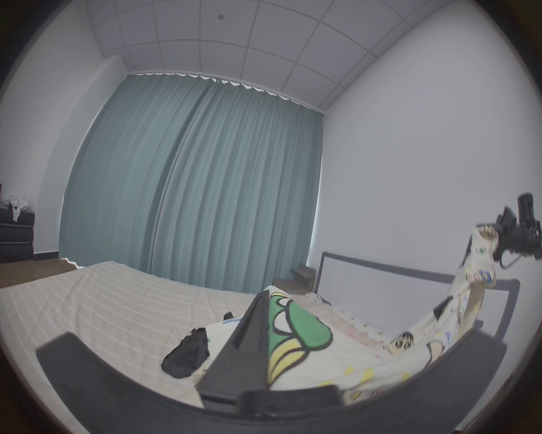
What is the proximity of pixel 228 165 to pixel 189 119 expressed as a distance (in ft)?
2.614

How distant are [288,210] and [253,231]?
0.467 meters

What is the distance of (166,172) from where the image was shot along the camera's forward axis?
1.283m

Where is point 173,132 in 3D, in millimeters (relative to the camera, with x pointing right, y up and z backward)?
(-1091, 956, -1321)

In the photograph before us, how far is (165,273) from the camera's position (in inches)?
47.34

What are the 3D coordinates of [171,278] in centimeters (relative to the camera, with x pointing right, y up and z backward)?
(-99.5, -62.0, -122.7)

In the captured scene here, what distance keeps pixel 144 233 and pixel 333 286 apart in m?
1.845

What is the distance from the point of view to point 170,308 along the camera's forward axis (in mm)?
646

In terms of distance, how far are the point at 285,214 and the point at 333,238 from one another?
59.2 centimetres

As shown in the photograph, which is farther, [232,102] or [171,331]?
[232,102]

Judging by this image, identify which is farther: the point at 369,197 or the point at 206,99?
the point at 206,99

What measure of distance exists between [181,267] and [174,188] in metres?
0.791

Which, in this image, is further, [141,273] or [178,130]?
[178,130]

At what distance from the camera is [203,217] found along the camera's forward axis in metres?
1.375

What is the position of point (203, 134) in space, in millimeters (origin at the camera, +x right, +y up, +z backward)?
(-751, 925, -1419)

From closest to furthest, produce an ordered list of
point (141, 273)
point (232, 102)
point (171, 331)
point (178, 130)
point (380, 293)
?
point (171, 331) < point (380, 293) < point (141, 273) < point (178, 130) < point (232, 102)

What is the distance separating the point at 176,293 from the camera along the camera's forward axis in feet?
2.735

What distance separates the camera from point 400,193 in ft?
2.430

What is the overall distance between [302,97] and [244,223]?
1977 mm

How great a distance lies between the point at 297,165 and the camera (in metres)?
1.739

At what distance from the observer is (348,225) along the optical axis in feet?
3.839

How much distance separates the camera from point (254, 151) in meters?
1.589

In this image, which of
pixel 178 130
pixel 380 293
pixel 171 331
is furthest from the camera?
pixel 178 130
